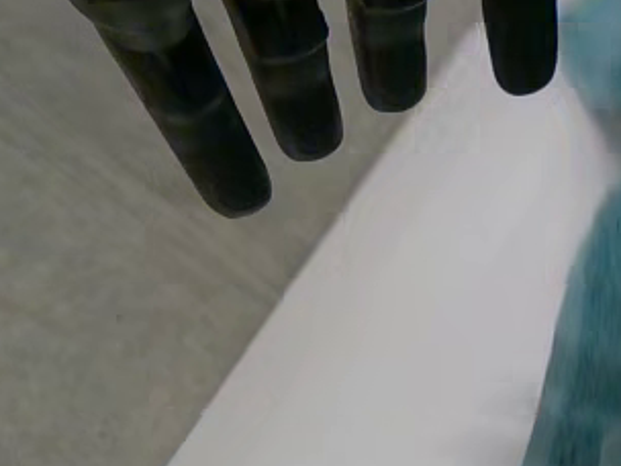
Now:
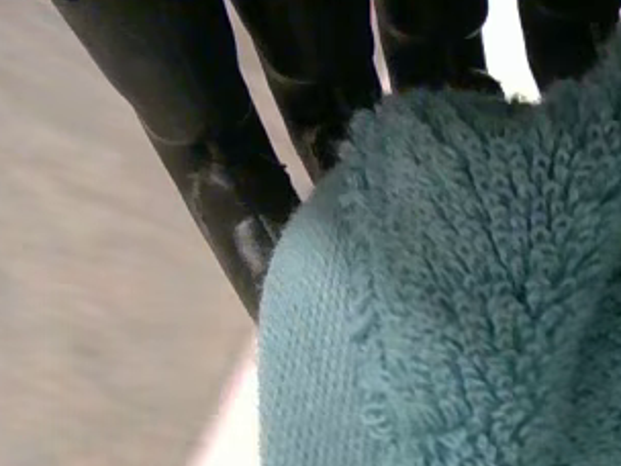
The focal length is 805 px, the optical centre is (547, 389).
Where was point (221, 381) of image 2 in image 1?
out of view
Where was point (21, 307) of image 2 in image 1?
out of view
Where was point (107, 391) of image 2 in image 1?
out of view
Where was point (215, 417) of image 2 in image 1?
out of view
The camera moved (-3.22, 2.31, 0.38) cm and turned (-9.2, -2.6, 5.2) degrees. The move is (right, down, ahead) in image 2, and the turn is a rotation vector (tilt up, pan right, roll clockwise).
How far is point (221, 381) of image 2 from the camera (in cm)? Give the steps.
In image 1: out of view, so can't triangulate
Estimated depth ≈ 60.2 cm
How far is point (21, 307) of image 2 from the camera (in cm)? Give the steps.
In image 1: out of view, so can't triangulate
Estimated depth ≈ 52.4 cm
